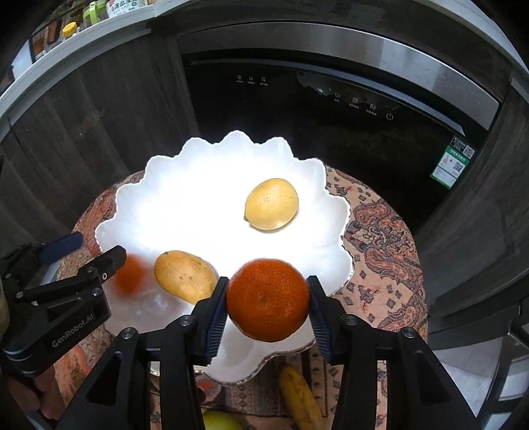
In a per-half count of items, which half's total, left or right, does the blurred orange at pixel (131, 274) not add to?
right
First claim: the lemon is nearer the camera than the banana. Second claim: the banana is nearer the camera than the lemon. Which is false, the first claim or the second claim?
the first claim
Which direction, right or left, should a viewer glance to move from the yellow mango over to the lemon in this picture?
right
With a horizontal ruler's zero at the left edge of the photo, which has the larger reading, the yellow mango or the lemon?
the lemon
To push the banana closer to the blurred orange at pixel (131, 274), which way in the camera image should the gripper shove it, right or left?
left
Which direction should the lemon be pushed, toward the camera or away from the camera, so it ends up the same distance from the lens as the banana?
toward the camera
